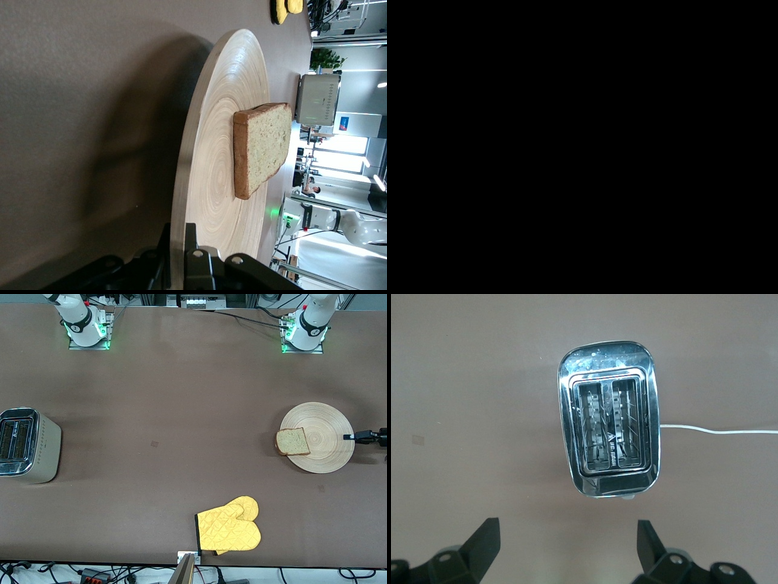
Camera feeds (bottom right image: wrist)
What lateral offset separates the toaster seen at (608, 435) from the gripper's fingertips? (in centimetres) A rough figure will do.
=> Right by 5 cm.
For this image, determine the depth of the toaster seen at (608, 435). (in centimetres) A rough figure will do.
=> 37 cm.
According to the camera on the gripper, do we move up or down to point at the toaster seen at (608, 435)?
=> Up.
